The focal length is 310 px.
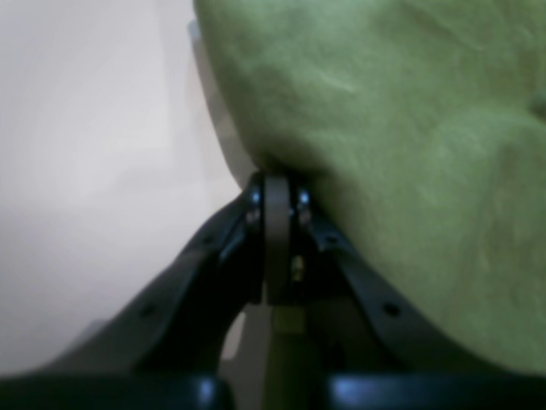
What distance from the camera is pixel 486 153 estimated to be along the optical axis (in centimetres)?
13.2

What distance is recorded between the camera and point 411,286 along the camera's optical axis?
11.6cm

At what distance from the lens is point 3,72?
0.390ft

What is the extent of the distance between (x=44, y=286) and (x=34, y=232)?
0.81 inches

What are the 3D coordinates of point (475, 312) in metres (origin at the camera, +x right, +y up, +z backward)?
(0.083, -0.044, -0.126)

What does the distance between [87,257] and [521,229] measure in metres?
0.180

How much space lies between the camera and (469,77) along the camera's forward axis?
0.462ft

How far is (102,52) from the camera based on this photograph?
0.124 metres

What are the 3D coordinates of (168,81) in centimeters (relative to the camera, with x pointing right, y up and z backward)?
(-4.3, 5.0, -12.6)

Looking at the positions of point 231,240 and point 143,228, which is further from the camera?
point 143,228

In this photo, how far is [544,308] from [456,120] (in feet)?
0.291

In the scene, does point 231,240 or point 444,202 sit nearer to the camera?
point 231,240

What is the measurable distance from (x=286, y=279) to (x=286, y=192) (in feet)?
0.091

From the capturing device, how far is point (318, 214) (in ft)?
0.322

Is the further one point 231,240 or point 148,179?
point 148,179

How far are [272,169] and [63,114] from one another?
8.5 cm

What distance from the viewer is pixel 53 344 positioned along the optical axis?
0.113 m

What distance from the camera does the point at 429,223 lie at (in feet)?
0.400

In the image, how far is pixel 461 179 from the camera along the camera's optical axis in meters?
0.128

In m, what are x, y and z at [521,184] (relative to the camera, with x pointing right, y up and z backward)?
(0.110, 0.009, -0.135)
